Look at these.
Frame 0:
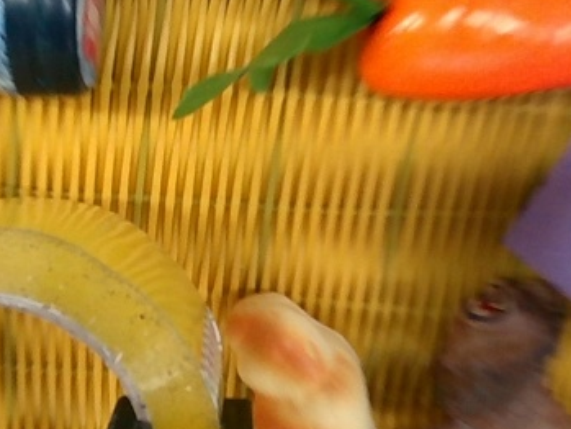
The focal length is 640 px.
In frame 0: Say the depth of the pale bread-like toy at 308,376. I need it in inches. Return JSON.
{"answer_in": 8.2}
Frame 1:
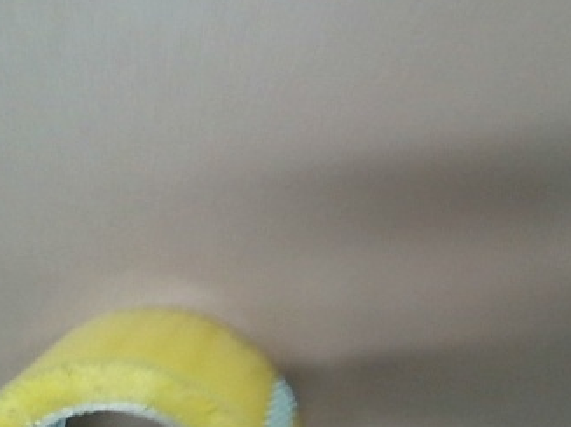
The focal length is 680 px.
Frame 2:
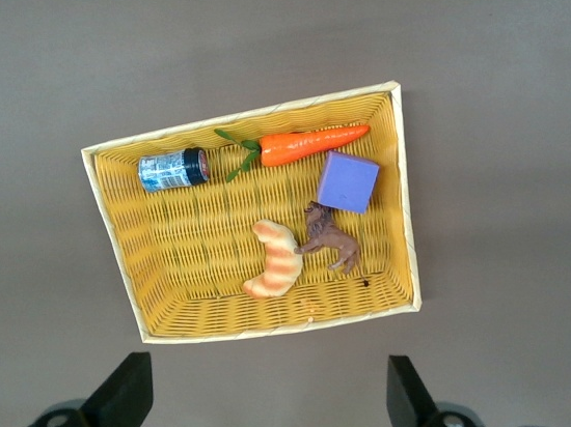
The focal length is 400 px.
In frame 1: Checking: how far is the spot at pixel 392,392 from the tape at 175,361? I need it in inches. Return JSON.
{"answer_in": 3.5}
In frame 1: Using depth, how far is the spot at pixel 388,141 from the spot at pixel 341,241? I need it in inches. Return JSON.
{"answer_in": 1.5}
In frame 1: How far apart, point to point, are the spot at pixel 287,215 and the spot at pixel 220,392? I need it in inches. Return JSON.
{"answer_in": 2.8}
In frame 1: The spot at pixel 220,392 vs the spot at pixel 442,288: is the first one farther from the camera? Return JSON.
{"answer": false}
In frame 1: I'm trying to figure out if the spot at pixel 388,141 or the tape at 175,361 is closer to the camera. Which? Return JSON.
{"answer": "tape at 175,361"}
